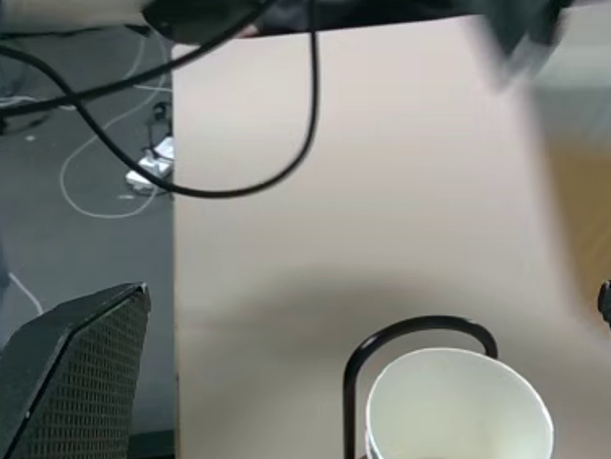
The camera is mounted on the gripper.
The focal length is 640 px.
viewer distance to point (169, 34) (inches) = 14
point (208, 420) z-depth (inches) = 14
point (215, 28) camera distance (inches) = 14
nearest to cam (point (187, 282)|point (138, 344)) = point (138, 344)
Distance (point (215, 28), point (187, 282)) (inches) = 7
point (176, 293) depth value (inches) = 18
point (65, 362) depth (from camera) (inches) = 3
